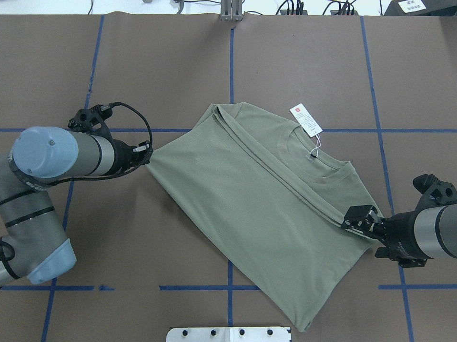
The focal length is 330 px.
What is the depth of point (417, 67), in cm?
97.9
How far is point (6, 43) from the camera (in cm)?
98.5
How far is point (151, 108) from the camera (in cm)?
92.5
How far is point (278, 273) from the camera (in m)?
0.761
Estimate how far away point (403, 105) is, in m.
0.932
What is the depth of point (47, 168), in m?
0.478
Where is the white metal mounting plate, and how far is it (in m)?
(256, 334), 0.708 m
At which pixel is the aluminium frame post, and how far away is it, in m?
(231, 10), 0.991 m
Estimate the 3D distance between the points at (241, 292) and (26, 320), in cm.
47.4
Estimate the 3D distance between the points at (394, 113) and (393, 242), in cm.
51.5
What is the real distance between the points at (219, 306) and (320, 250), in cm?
26.1
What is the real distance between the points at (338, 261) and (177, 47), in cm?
74.2
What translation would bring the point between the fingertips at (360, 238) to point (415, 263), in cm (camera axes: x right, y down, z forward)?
6.6, 2.7, -8.2
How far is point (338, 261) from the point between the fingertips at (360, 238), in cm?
11.7
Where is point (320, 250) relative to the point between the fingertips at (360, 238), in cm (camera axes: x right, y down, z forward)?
-5.5, 4.9, 10.4
